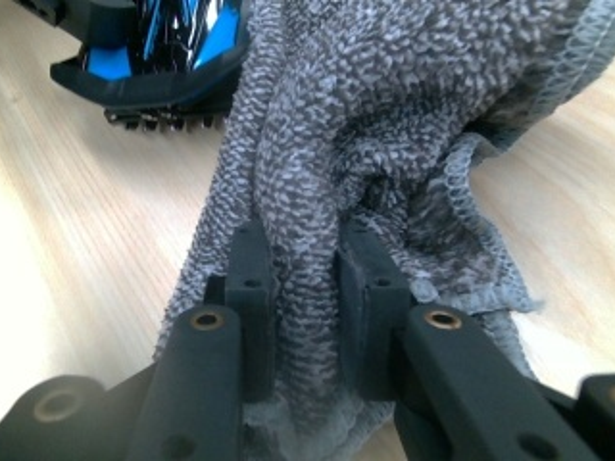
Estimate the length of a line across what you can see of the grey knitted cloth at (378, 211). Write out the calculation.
Physical size ≈ 6.5 cm
Edge pixels: (217, 167), (504, 246)
Size in the image = √((504 - 217)² + (246 - 167)²) = 298 px
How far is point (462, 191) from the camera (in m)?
0.088
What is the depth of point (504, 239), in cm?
11.8
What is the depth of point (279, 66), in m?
0.098
